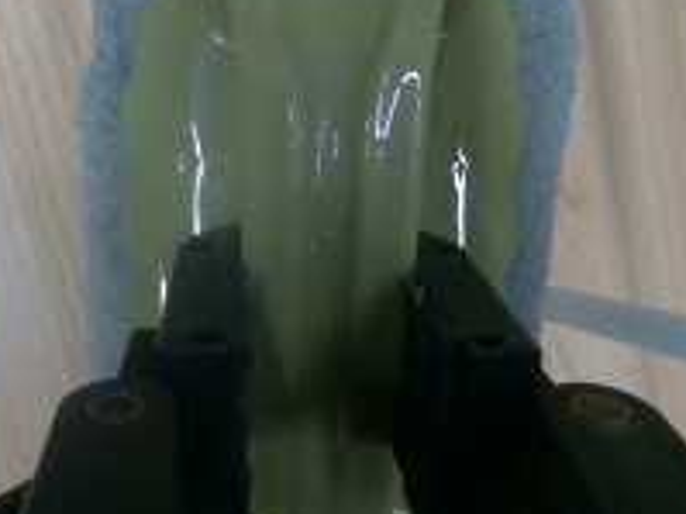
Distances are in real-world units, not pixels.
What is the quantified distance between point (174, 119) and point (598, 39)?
18.8 centimetres

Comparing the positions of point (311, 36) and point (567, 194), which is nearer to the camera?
point (311, 36)

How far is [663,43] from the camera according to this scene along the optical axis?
0.260 metres

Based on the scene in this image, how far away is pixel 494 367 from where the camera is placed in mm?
78

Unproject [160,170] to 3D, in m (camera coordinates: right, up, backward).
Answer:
(-0.026, 0.012, -0.105)

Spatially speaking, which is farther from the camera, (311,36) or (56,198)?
(56,198)

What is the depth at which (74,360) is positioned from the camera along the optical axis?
0.662 ft

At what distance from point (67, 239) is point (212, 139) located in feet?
0.369

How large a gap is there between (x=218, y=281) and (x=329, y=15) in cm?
3.4

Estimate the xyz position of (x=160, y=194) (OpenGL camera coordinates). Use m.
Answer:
(-0.027, 0.009, -0.107)

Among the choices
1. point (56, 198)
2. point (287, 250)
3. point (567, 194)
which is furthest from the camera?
point (567, 194)

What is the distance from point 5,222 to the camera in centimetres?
19.1

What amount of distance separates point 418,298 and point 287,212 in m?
0.019

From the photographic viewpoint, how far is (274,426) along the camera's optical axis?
3.70 inches

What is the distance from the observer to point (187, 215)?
107 mm

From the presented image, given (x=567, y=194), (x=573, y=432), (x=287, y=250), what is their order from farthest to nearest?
(x=567, y=194), (x=287, y=250), (x=573, y=432)

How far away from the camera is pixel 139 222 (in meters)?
0.110

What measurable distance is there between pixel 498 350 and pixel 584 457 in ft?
0.046

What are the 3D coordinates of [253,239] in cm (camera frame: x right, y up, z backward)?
(-1.1, 0.2, -9.2)

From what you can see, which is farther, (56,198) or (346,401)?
(56,198)

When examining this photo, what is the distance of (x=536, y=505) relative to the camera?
0.077m

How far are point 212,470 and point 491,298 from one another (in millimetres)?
37

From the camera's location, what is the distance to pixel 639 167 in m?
0.263
